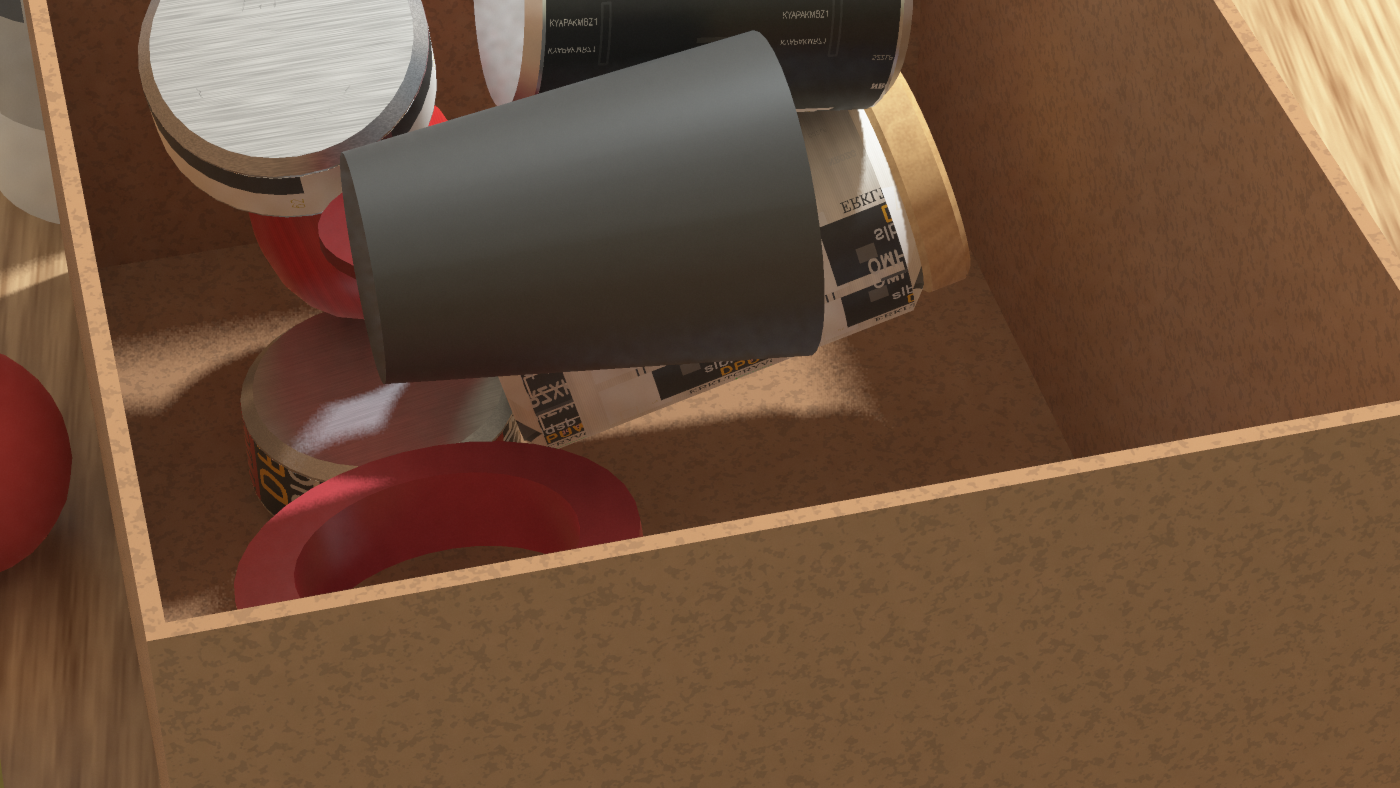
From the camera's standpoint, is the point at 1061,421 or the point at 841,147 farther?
the point at 1061,421

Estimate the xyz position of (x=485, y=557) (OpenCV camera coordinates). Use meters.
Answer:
(-0.065, 0.050, 1.028)

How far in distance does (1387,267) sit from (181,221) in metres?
0.477

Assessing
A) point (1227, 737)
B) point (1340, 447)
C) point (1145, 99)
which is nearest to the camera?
point (1340, 447)

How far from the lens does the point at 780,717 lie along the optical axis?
76.4cm

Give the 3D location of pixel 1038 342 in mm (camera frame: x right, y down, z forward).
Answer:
(108, -16, 1077)

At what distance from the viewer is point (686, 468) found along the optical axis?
105.7 centimetres

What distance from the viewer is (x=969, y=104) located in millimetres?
1108

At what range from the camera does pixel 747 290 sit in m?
0.848

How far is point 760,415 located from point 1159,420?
0.154 metres

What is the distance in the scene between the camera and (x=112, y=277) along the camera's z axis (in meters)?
1.128

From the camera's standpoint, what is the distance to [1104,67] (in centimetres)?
96.5

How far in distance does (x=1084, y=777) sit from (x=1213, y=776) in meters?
0.035

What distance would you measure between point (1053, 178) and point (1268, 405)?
0.171 metres

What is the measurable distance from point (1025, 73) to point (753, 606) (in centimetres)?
34.8

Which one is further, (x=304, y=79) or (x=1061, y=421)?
(x=1061, y=421)

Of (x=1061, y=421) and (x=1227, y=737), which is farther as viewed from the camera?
(x=1061, y=421)

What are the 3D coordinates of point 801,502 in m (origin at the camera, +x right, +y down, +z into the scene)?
(0.031, 0.034, 1.045)

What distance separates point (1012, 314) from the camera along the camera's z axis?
1101 millimetres

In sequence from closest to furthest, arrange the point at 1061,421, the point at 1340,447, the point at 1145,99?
1. the point at 1340,447
2. the point at 1145,99
3. the point at 1061,421

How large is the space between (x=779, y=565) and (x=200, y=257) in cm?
45.3

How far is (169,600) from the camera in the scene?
101.4 centimetres

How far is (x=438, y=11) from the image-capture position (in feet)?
3.605
